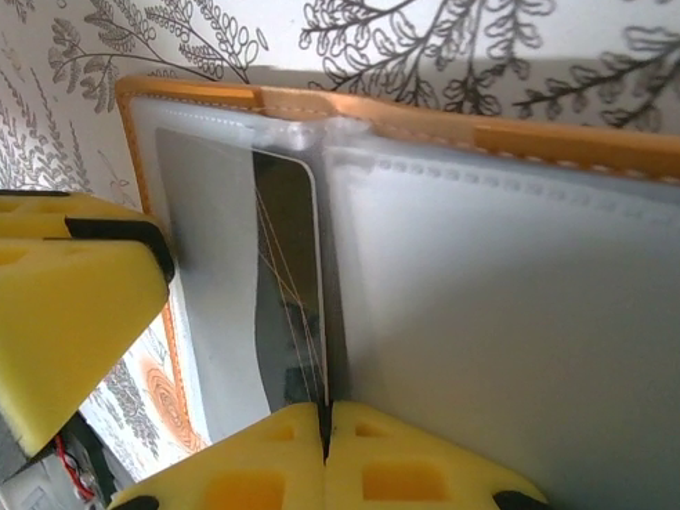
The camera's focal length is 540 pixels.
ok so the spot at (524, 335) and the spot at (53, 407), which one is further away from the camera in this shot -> the spot at (53, 407)
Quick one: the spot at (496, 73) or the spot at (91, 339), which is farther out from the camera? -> the spot at (91, 339)
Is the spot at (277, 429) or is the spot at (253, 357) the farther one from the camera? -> the spot at (253, 357)
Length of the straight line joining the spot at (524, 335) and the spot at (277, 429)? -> approximately 4.0cm
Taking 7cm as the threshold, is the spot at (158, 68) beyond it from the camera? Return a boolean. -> true
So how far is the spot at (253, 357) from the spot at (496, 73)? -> approximately 7.6cm
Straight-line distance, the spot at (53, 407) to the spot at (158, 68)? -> approximately 7.1cm
